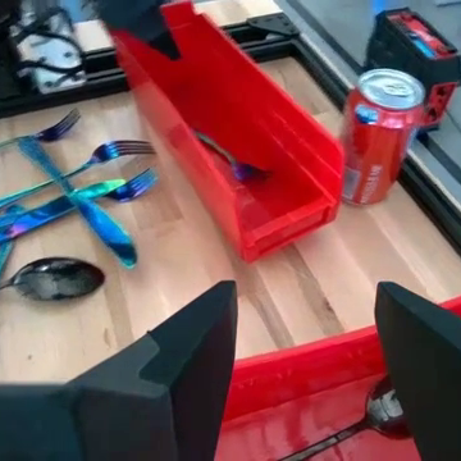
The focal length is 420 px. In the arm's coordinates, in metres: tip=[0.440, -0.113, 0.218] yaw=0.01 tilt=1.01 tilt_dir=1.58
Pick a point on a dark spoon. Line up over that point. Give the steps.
Dark spoon: at (369, 412)
Where the gripper would land: (283, 453)
Offset right in the image ≈ 0.062 m
Offset up in the image ≈ 0.025 m
Image right, in the arm's axes = (cos(yaw), sin(yaw)) = (cos(0.01), sin(0.01)) = (1.000, 0.010)
Image up, in the arm's axes = (-sin(yaw), cos(yaw)) = (-0.010, 1.000)
Move = offset right × image right + offset up × image up = 0.062 × (1.000, 0.010) + 0.025 × (-0.010, 1.000) = (0.062, 0.026) m
Target = tip + move = (0.440, -0.113) + (0.062, 0.026) = (0.502, -0.087) m
Length of the move = √(0.062² + 0.026²) = 0.067 m
Lined up already (within 0.02 m)? 0.067 ≥ 0.02, so no
